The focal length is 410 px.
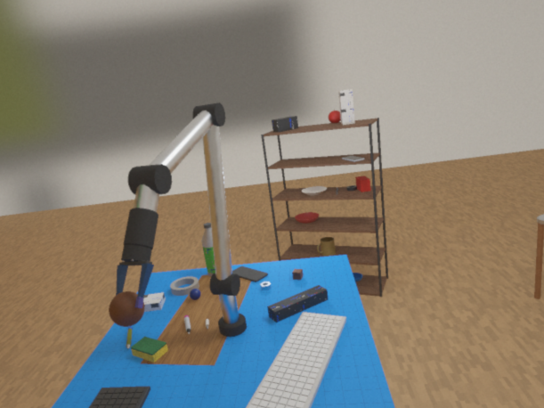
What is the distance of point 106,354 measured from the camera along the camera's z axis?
45.37 inches

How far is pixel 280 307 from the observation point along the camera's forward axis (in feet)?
3.994

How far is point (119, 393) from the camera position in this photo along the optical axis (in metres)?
0.962

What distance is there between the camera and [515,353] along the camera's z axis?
1907mm

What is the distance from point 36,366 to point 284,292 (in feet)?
5.628

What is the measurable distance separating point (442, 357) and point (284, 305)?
109.6 cm

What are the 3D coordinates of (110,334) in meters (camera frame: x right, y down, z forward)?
(-0.511, 0.414, 1.253)

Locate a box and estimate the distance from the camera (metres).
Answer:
[297, 303], 1.240 metres

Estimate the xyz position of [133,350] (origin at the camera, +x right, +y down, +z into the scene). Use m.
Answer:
(-0.389, 0.413, 1.117)

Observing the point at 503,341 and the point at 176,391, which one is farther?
the point at 503,341

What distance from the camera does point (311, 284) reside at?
141.5 centimetres

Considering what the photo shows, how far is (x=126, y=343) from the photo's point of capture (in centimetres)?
117.1

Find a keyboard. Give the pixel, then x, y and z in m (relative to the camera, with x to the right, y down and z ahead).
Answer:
[294,376], at (0.051, 0.403, 0.954)

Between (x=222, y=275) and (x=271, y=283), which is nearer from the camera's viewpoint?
(x=222, y=275)

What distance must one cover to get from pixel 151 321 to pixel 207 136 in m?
0.641

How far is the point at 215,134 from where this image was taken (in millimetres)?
1094

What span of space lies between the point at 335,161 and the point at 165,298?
136.8cm

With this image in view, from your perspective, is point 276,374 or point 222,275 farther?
point 222,275

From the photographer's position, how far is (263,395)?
90.7 cm

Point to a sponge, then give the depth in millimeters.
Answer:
(149, 348), 1104 millimeters
